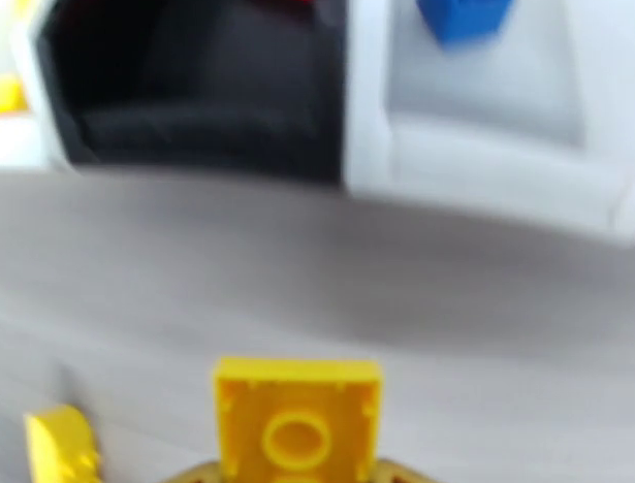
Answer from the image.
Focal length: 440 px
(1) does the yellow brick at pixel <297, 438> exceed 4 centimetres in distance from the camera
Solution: yes
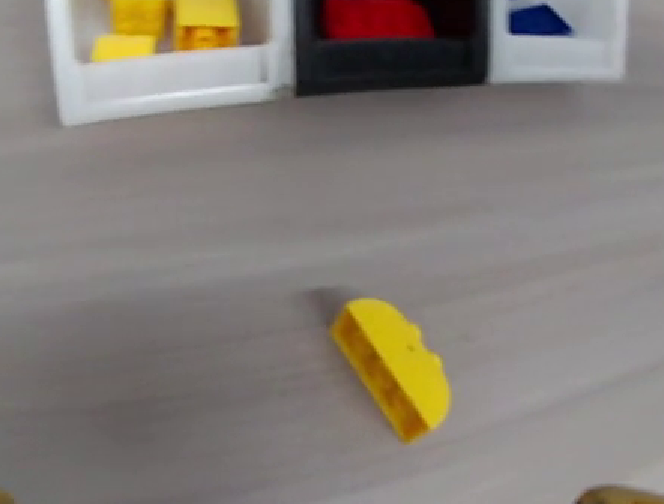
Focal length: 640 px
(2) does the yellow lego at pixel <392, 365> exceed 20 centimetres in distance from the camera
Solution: yes
